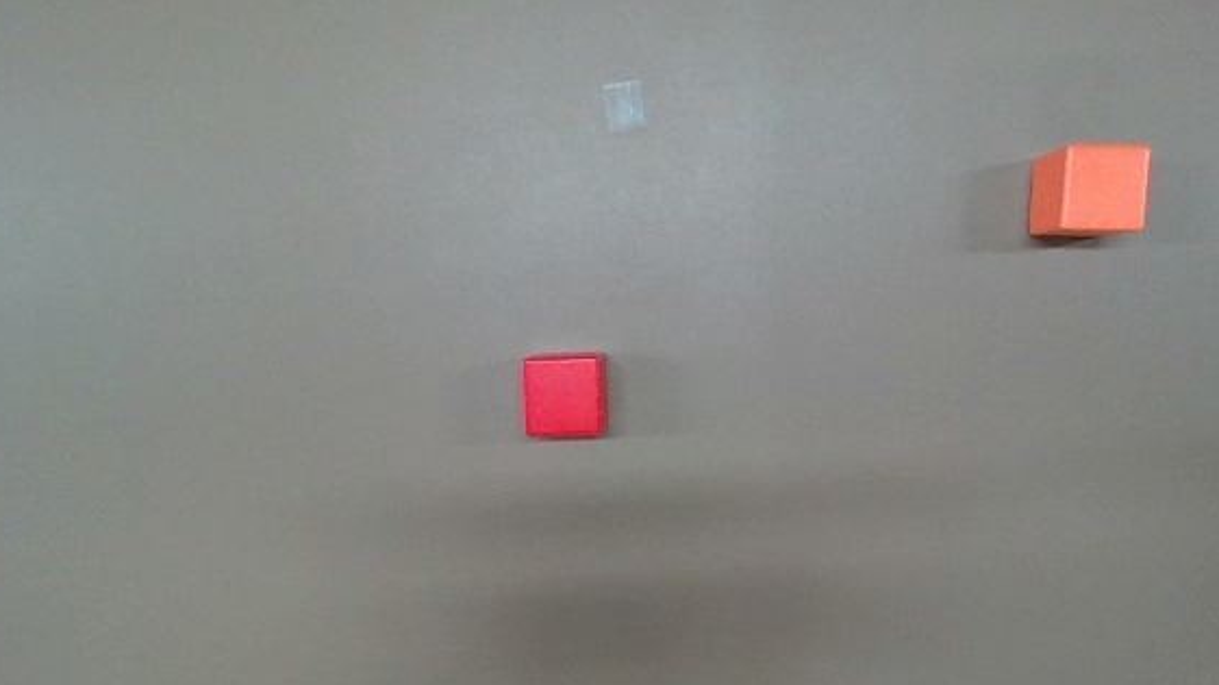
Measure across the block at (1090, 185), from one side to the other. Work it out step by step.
True size ≈ 5.3 cm
Opposite edges: (1090, 144), (1090, 235)
Size in the image = 235 - 144 = 91 px
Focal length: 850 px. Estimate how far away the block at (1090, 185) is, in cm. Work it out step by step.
Depth = focal length * true size / size in the image = 850 * 5.3 / 91 = 49.5 cm
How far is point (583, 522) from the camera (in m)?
0.58
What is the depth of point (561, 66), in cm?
53.7
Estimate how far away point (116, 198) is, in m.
0.56
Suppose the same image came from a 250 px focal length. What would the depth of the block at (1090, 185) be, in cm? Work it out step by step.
Depth = focal length * true size / size in the image = 250 * 5.3 / 91 = 14.6 cm
